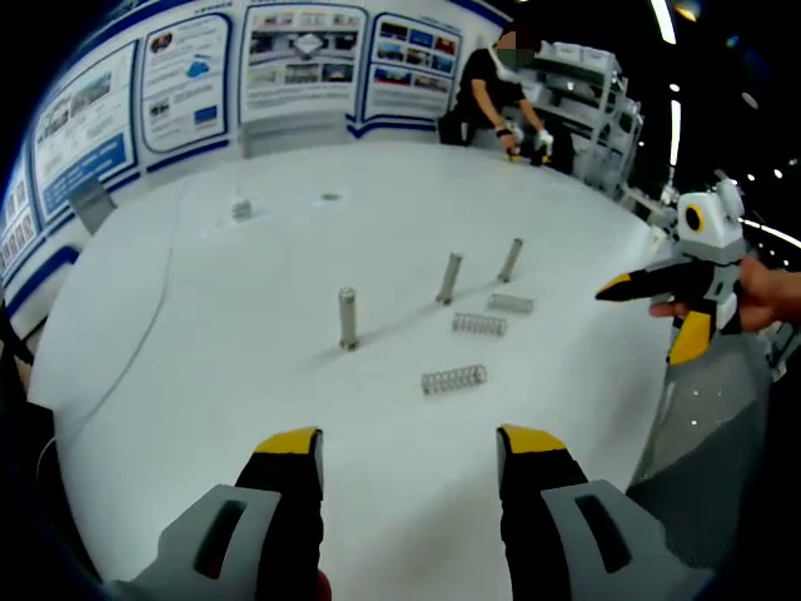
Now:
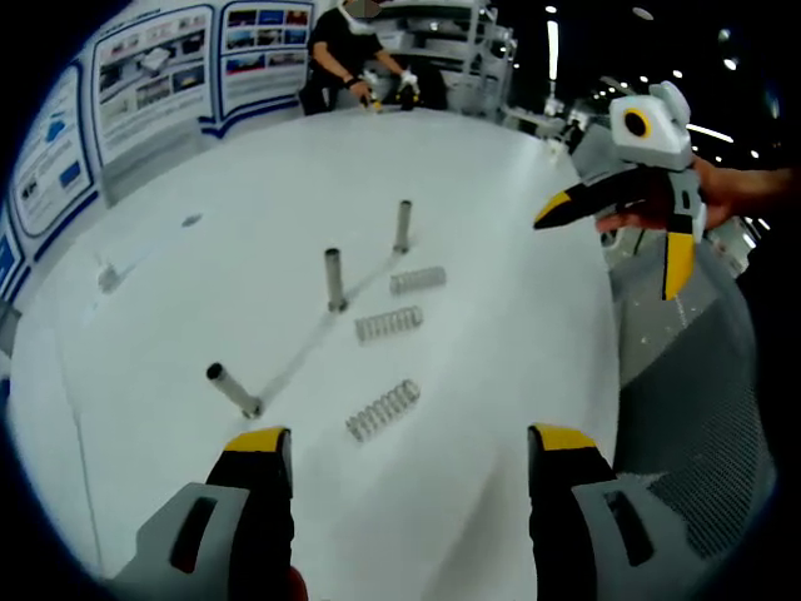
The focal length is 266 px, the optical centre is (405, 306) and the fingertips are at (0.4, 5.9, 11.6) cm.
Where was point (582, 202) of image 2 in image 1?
[639, 284]
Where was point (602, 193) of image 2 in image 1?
[659, 280]
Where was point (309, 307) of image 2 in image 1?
[419, 294]
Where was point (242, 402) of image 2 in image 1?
[346, 332]
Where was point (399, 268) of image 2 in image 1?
[499, 291]
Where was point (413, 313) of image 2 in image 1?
[500, 324]
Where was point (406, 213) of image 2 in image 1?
[516, 250]
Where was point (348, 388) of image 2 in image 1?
[432, 356]
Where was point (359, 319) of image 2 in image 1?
[459, 313]
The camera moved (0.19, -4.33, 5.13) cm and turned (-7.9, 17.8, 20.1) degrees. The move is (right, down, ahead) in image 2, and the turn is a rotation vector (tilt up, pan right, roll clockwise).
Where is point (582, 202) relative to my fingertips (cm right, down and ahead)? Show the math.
In image 1: (639, 284)
Lens distortion: too large to triangulate
Estimated depth ~ 19.4 cm
Right of the camera ~ 16.5 cm
Down from the camera ~ -9.7 cm
Offset = (right, down, depth) - fingertips = (16.5, -9.7, 19.4) - (0.4, 5.9, 11.6) = (16.1, -15.6, 7.8) cm
Between the fingers? no
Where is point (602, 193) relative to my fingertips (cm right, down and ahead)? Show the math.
In image 1: (659, 280)
Lens distortion: too large to triangulate
Estimated depth ~ 18.2 cm
Right of the camera ~ 18.5 cm
Down from the camera ~ -10.6 cm
Offset = (right, down, depth) - fingertips = (18.5, -10.6, 18.2) - (0.4, 5.9, 11.6) = (18.1, -16.5, 6.6) cm
Between the fingers? no
